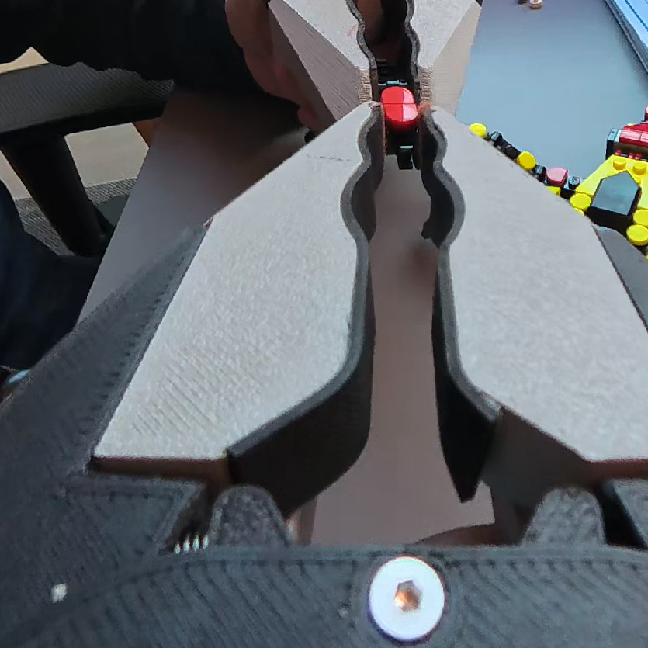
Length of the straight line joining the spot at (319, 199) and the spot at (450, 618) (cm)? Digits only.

6.3

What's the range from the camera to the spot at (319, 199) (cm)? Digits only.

10.1

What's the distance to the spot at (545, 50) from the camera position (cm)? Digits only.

31.0

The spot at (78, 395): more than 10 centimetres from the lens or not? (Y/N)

N.

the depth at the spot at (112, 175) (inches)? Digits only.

63.8

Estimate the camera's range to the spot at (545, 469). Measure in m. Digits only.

0.069

